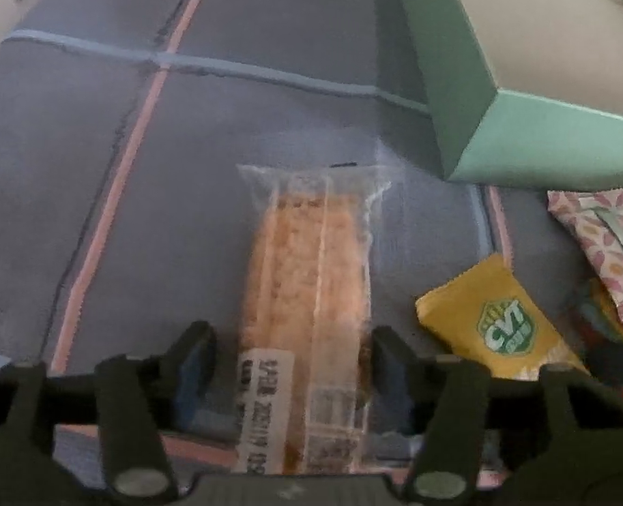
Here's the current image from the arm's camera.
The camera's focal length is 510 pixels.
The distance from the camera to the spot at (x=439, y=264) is 7.9 inches.
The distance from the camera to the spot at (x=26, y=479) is 2.2 inches.
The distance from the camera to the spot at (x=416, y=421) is 3.9 inches.
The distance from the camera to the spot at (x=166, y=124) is 8.3 inches.
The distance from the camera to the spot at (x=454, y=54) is 8.4 inches.
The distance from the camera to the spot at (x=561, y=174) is 8.7 inches.
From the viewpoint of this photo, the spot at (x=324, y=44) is 10.1 inches away.
